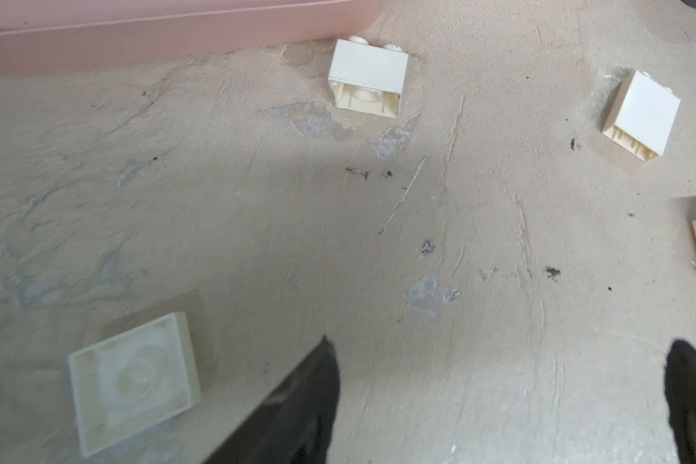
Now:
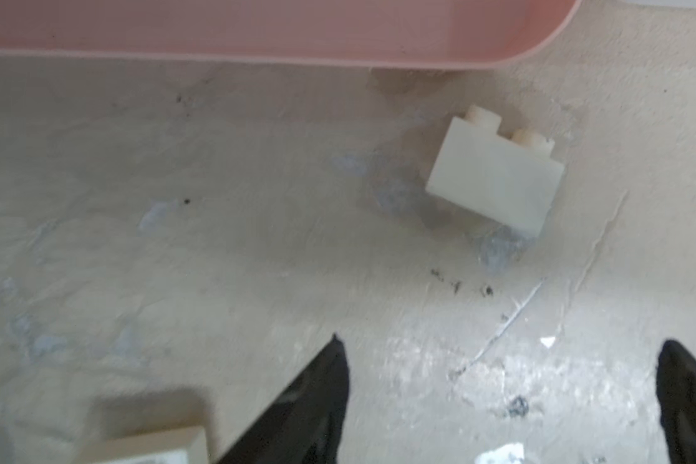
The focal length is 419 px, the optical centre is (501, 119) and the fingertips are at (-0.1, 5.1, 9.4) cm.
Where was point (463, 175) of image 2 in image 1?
[351, 65]
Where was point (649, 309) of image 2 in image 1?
[498, 162]
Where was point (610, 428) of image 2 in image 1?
[495, 246]
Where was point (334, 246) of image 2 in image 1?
[272, 166]
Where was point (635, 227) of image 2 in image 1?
[475, 114]
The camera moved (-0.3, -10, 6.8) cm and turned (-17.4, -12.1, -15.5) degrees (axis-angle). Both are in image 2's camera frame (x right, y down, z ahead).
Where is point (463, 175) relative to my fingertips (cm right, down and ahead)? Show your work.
In image 1: (351, 65)
Lens distortion: small
With the camera's turn undone = (351, 65) rotated by (17.4, 12.1, 15.5) degrees = (473, -96)
Shift in y = -96 - 175 = -271 px
Pixels from centre = -96 - 119 = -215 px
Depth = (focal length × move down - pixels from centre × move ahead) / shift = (419 × (-10) - (-215) × 6.8) / (-271) = (-4190 - (-1462)) / (-271) = -2728 / (-271) = 10.1 cm
Right of the camera = (x - centre x) × depth / focal length = (463 - 501) × 10.1 / 419 = -0.9 cm
Down from the camera = (y - centre y) × depth / focal length = (175 - 119) × 10.1 / 419 = 1.3 cm
Offset = (right, down, depth) - fingertips = (-0.9, 1.3, 10.1) - (-0.1, 5.1, 9.4) = (-0.8, -3.8, 0.7) cm
If I closed now, would that point be between the fingertips? no
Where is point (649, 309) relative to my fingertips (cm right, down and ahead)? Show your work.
In image 1: (498, 162)
Lens distortion: small
With the camera's turn undone = (498, 162) rotated by (17.4, 12.1, 15.5) degrees = (594, 44)
Shift in y = 44 - 309 = -265 px
Pixels from centre = 44 - 119 = -75 px
Depth = (focal length × move down - pixels from centre × move ahead) / shift = (419 × (-10) - (-75) × 6.8) / (-265) = (-4190 - (-510)) / (-265) = -3680 / (-265) = 13.9 cm
Right of the camera ≈ 4.9 cm
Down from the camera ≈ 5.9 cm
Offset = (right, down, depth) - fingertips = (4.9, 5.9, 13.9) - (-0.1, 5.1, 9.4) = (5.0, 0.8, 4.5) cm
If I closed now, would that point be between the fingertips? no
